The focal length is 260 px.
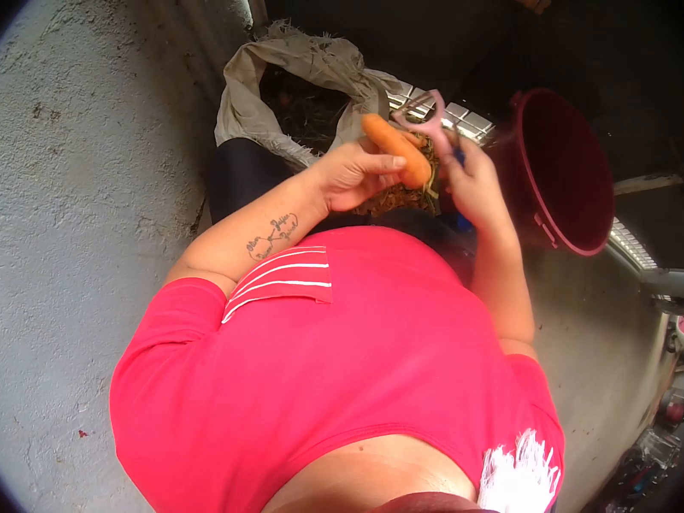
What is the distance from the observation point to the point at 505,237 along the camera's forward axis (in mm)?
271

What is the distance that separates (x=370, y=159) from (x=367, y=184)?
6.0cm

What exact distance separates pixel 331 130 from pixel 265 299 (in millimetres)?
640

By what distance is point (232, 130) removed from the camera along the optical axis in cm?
54.6

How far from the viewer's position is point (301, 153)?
22.14 inches

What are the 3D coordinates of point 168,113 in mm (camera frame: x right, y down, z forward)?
(-466, -385, 514)

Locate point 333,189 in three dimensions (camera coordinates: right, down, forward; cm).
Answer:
(-1.0, -7.7, 29.6)

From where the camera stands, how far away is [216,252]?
0.306 m

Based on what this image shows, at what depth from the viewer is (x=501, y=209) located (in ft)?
0.877

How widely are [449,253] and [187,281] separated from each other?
1.226 feet

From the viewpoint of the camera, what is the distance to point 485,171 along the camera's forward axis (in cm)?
26.4

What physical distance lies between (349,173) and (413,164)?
0.238ft

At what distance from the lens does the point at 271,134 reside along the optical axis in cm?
54.1

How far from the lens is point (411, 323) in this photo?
0.720ft

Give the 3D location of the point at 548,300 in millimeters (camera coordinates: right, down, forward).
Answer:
(1003, 212, 974)

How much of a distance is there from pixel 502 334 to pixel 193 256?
42.8 centimetres

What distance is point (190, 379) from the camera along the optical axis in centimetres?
15.5

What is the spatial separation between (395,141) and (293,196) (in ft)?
0.439

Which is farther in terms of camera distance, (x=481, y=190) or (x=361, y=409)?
(x=481, y=190)
